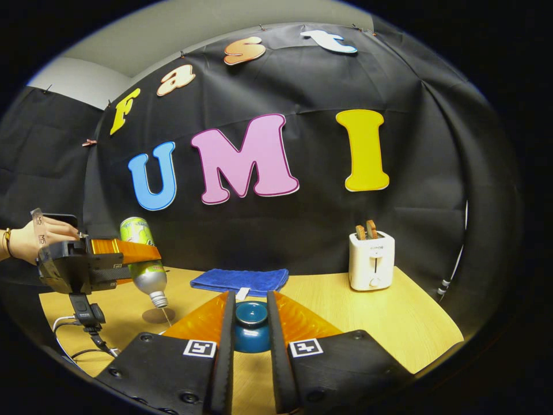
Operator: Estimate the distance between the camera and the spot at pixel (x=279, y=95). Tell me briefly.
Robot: 59.7 centimetres, roughly.
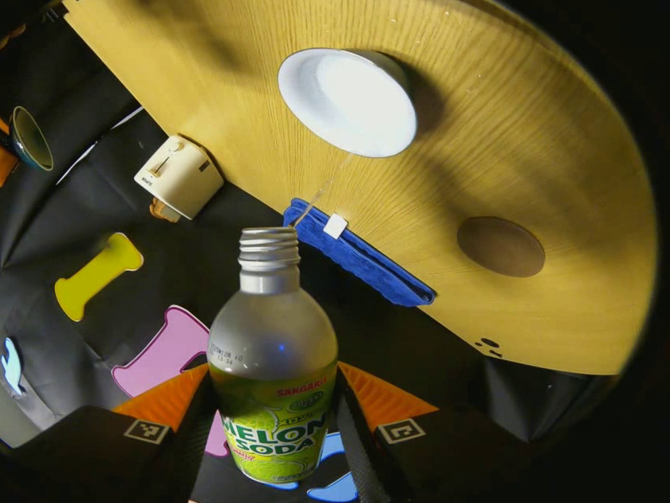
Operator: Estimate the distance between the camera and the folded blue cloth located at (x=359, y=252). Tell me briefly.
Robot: 47.7 centimetres, roughly.
